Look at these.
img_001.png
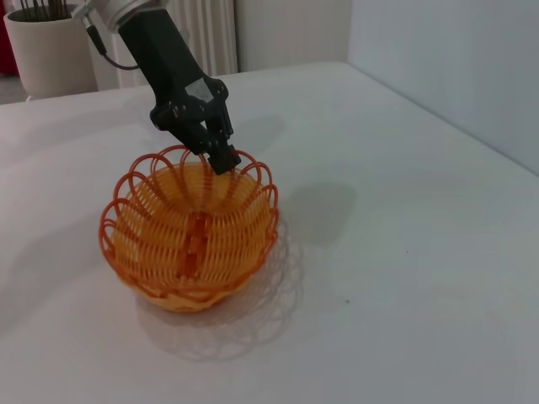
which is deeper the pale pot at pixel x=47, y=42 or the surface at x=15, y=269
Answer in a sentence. Comparing how far the pale pot at pixel x=47, y=42 and the surface at x=15, y=269 are from the camera, the farther is the pale pot at pixel x=47, y=42.
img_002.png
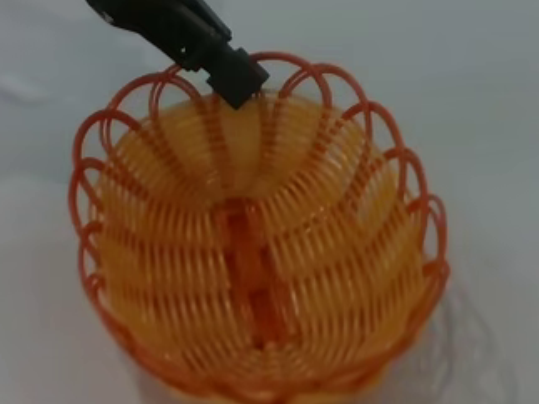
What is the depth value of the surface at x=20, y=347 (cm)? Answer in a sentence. Looking through the camera, the surface at x=20, y=347 is about 35.4cm away.
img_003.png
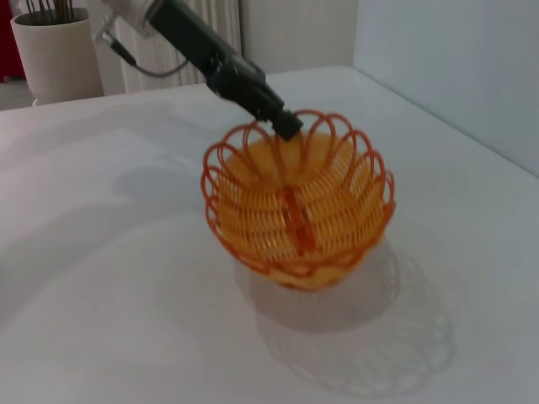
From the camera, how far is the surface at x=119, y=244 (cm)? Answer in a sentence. Looking through the camera, the surface at x=119, y=244 is about 41.7cm away.
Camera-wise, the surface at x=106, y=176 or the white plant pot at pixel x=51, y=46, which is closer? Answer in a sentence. Of the surface at x=106, y=176 and the white plant pot at pixel x=51, y=46, the camera is closer to the surface at x=106, y=176.
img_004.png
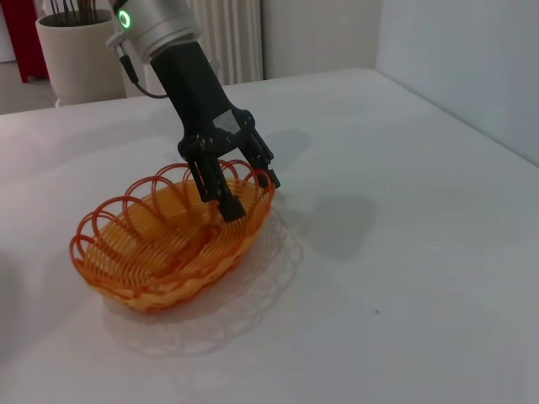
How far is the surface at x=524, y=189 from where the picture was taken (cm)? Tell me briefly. The scene depth at the surface at x=524, y=189 is 48.6cm.
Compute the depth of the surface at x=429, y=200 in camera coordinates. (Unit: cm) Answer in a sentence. Seen from the camera, the surface at x=429, y=200 lies at a depth of 47.2cm.
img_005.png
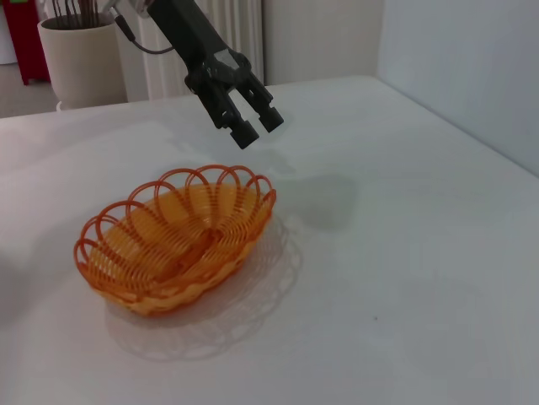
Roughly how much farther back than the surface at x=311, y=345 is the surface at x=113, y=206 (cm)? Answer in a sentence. How much farther the surface at x=113, y=206 is than the surface at x=311, y=345 from the camera: 13.9cm.
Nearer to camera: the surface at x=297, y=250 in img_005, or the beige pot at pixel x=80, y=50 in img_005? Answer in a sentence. From the camera's viewpoint, the closer of the surface at x=297, y=250 in img_005 and the beige pot at pixel x=80, y=50 in img_005 is the surface at x=297, y=250 in img_005.
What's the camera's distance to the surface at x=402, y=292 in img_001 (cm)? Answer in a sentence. The surface at x=402, y=292 in img_001 appears at a camera distance of 35.7cm.
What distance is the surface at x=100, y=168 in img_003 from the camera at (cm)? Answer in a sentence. The z-distance from the camera to the surface at x=100, y=168 in img_003 is 52.9cm.
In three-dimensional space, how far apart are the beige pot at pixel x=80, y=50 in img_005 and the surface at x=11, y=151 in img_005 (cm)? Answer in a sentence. A straight line from the beige pot at pixel x=80, y=50 in img_005 to the surface at x=11, y=151 in img_005 would be 147.7cm long.
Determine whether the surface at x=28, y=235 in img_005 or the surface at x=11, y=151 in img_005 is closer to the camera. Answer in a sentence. Comparing how far the surface at x=28, y=235 in img_005 and the surface at x=11, y=151 in img_005 are from the camera, the nearer is the surface at x=28, y=235 in img_005.
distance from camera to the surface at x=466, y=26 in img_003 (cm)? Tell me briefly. The surface at x=466, y=26 in img_003 sits 56.3cm from the camera.
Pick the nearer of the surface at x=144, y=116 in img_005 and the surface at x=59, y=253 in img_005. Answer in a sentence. Looking at the surface at x=144, y=116 in img_005 and the surface at x=59, y=253 in img_005, what sits nearer the lens is the surface at x=59, y=253 in img_005.
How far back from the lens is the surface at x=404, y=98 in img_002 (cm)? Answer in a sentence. From the lens, the surface at x=404, y=98 in img_002 is about 50.4cm away.
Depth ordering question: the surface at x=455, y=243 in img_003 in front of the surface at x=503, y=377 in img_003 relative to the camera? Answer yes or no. no
